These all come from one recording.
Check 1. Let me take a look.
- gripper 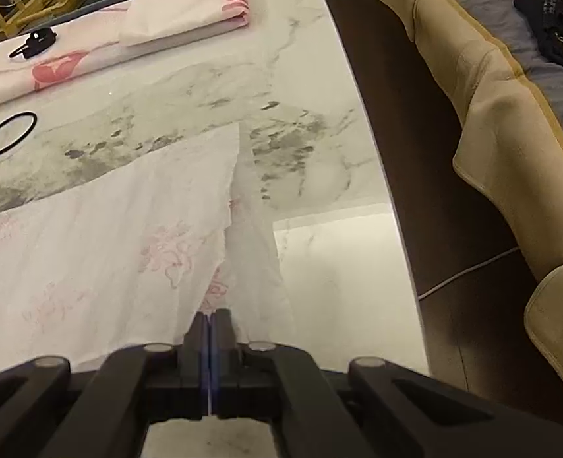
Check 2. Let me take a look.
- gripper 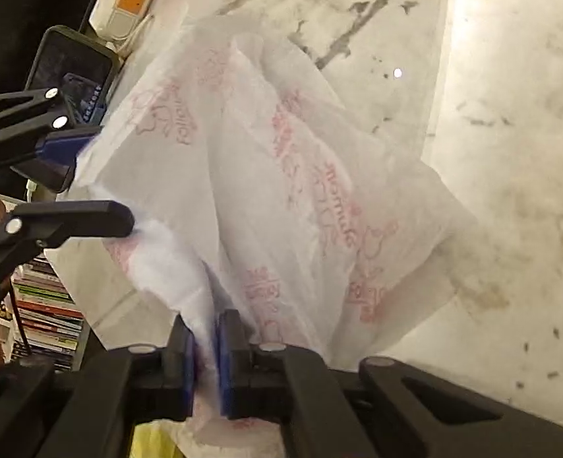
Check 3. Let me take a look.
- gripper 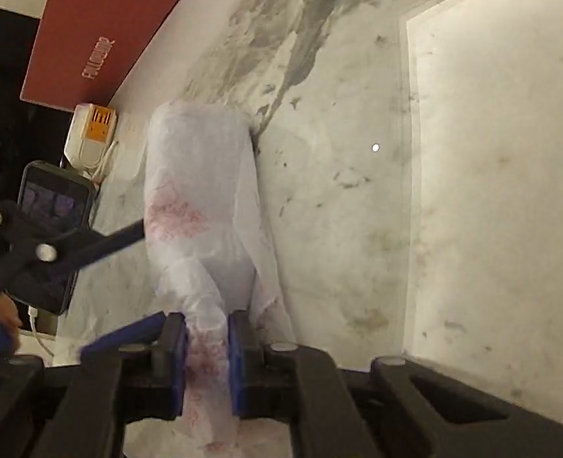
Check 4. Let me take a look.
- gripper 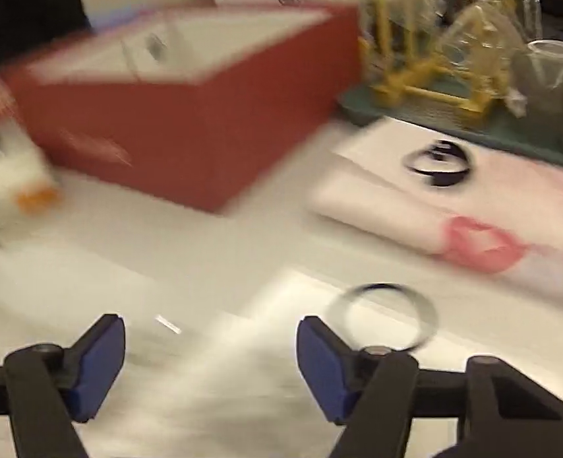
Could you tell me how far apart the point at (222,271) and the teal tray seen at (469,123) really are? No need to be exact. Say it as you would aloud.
two hundred fifty-nine millimetres
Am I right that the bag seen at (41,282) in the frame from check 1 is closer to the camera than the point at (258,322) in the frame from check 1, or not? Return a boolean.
false
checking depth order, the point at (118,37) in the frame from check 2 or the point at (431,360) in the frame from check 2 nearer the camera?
the point at (431,360) in the frame from check 2
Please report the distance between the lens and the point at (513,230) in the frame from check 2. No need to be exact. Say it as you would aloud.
ninety-five millimetres
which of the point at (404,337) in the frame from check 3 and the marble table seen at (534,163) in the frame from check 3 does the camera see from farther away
the point at (404,337) in the frame from check 3
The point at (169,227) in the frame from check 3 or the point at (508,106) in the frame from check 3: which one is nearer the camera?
the point at (508,106) in the frame from check 3
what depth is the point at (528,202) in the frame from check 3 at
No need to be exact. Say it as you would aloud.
ninety-two millimetres
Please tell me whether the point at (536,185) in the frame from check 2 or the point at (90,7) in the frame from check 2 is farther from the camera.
the point at (90,7) in the frame from check 2
